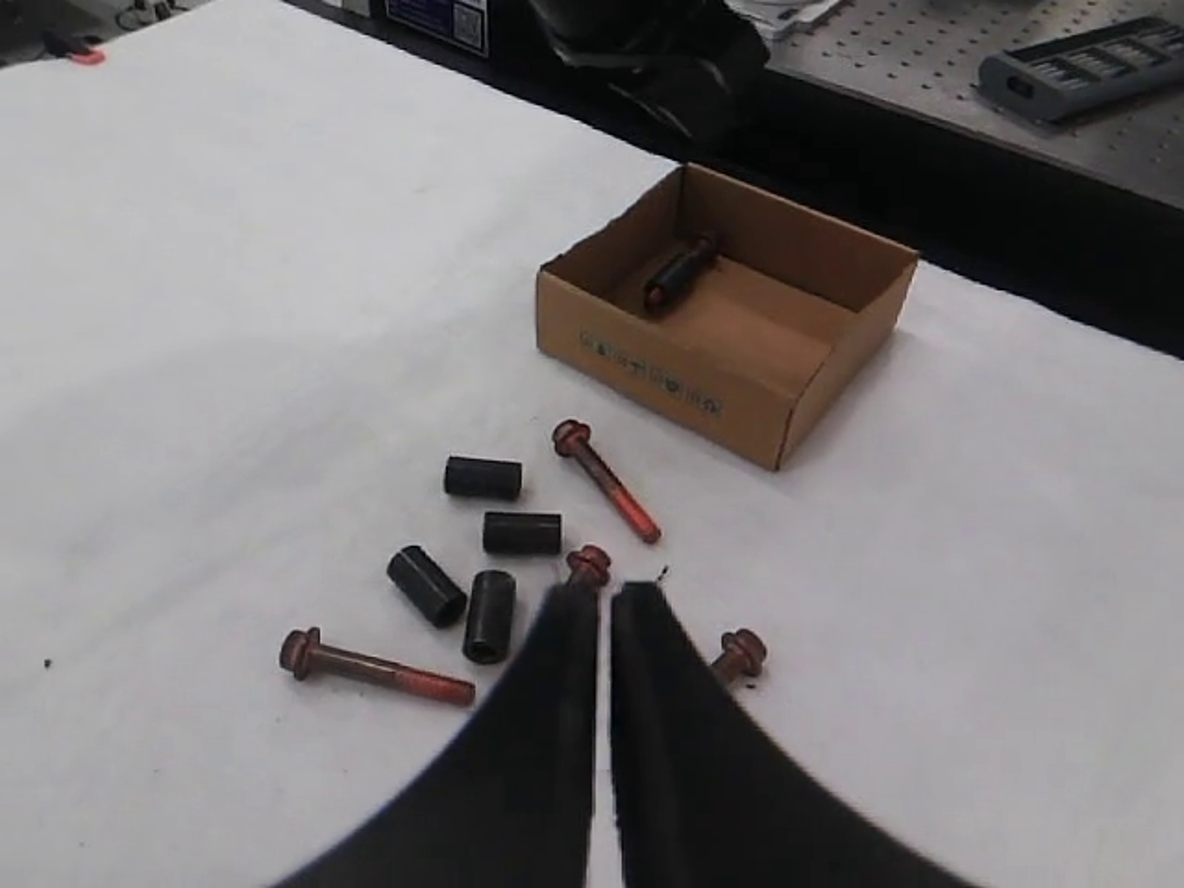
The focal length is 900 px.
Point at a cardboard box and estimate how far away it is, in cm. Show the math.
Pixel: (790, 359)
Edge pixels: (594, 234), (859, 369)
Apparent size = √((859 - 594)² + (369 - 234)²) = 297 px
True size ≈ 15.9 cm
Depth = focal length · true size / apparent size = 900 · 15.9 / 297 = 48.2 cm
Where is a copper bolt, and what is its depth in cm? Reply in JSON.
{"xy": [302, 655], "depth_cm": 34.0}
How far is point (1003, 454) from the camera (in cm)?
45.3
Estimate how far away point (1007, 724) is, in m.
0.349
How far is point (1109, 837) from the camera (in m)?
0.319
